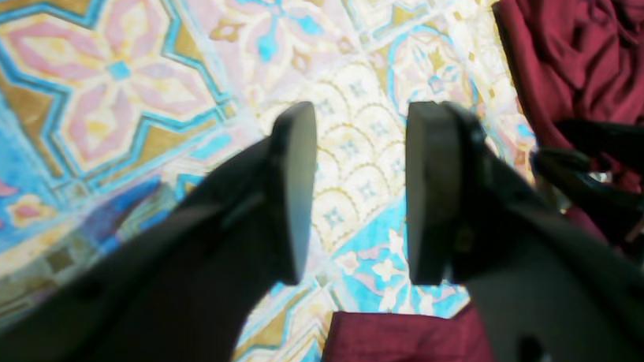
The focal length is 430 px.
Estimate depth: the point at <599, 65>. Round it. 37 centimetres
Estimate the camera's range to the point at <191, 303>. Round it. 8 centimetres
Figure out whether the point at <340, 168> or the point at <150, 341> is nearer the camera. The point at <150, 341>
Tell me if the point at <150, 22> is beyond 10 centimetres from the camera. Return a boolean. True
